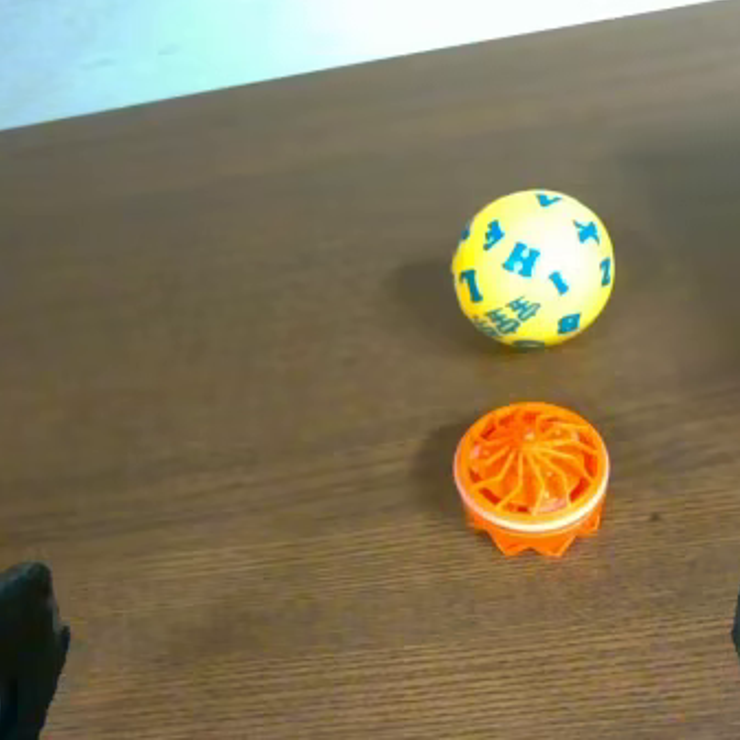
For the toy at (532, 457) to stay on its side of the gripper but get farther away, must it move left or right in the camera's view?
Right
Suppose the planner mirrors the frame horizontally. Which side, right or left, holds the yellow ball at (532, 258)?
Left
